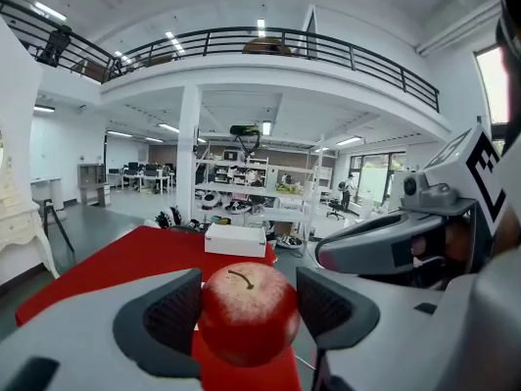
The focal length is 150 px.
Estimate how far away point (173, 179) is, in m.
6.485
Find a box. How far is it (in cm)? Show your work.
Location: (226, 239)
Edge pixels: (204, 237), (266, 243)
Apparent size = sqrt((266 - 204)^2 + (243 - 237)^2) = 62 px
Physical size ≈ 24.5 cm
Distance = focal length * physical size / apparent size = 150 * 24.5 / 62 = 59.3 cm
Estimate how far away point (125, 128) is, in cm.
464.7
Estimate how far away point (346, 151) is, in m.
5.114
